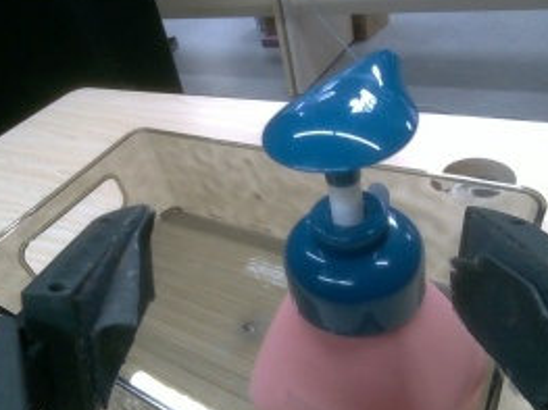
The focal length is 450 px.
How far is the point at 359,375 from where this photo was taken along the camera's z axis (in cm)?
12.1

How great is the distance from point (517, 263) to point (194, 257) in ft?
0.865

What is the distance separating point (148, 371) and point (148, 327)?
3.1 centimetres

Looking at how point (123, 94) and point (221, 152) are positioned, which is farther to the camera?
point (123, 94)

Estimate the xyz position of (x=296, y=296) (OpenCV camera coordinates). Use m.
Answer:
(0.006, 0.025, 0.123)

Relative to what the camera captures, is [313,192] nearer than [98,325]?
No

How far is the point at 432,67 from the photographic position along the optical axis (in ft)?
6.026

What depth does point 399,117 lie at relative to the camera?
96 millimetres

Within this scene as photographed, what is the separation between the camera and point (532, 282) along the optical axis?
77 mm

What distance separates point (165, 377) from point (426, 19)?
2345 millimetres

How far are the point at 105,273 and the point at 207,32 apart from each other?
2905 mm

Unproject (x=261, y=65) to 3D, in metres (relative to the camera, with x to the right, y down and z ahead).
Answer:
(-0.062, -0.680, 2.200)

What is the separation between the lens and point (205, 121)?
482mm

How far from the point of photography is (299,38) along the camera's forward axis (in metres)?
1.692

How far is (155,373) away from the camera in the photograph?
25.8 cm

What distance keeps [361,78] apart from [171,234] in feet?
0.879

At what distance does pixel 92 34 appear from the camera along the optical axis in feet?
4.469

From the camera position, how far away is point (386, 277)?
0.364ft

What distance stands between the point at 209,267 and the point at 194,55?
2.385 metres

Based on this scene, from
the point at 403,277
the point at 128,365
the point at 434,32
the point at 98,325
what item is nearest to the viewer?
the point at 98,325

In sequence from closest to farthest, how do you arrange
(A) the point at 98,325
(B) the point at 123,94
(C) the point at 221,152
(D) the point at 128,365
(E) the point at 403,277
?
(A) the point at 98,325 < (E) the point at 403,277 < (D) the point at 128,365 < (C) the point at 221,152 < (B) the point at 123,94

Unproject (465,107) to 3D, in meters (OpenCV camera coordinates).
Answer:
(0.661, -0.339, 1.576)
